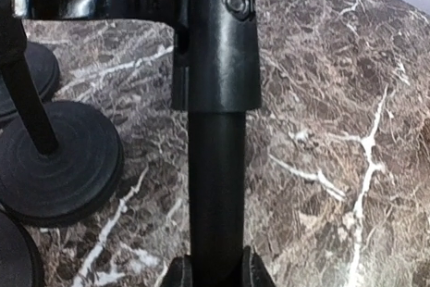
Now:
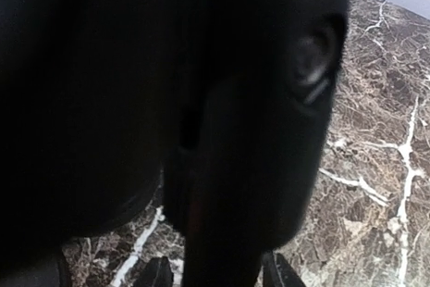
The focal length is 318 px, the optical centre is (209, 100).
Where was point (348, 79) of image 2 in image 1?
[316, 66]
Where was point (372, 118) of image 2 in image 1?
[337, 109]
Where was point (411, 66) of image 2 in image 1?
[384, 53]
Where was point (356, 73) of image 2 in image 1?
[325, 60]
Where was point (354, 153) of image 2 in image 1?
[315, 145]
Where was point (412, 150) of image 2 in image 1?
[375, 143]
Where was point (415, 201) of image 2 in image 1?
[373, 196]
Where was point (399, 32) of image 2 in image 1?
[375, 17]
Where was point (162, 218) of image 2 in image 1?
[125, 209]
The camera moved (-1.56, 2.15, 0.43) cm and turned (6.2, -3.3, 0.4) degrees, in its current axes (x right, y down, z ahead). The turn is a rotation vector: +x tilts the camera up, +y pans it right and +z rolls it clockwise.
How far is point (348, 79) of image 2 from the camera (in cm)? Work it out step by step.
In image 1: (316, 66)
Lens distortion: too large to triangulate
Depth by eye ≈ 32.4 cm
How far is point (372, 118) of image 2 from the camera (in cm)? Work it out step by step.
In image 1: (337, 109)
Lens distortion: too large to triangulate
Depth by eye ≈ 27.7 cm
